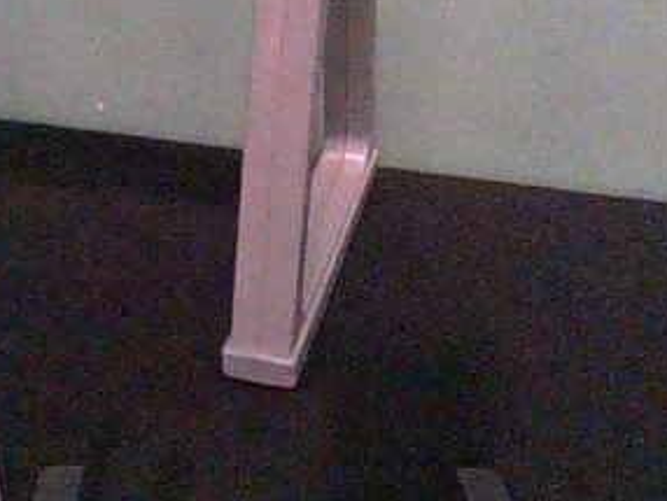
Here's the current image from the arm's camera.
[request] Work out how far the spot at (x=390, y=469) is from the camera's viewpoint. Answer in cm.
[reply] roughly 28.3 cm
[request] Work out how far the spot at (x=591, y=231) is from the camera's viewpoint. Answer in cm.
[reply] roughly 40.9 cm
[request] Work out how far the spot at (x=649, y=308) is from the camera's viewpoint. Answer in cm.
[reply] roughly 36.2 cm
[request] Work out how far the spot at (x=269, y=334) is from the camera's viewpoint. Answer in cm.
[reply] roughly 30.4 cm
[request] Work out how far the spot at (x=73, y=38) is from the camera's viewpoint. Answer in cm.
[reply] roughly 45.5 cm
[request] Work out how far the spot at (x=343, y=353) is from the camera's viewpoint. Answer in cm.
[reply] roughly 32.8 cm
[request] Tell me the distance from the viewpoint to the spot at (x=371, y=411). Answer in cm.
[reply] roughly 30.3 cm
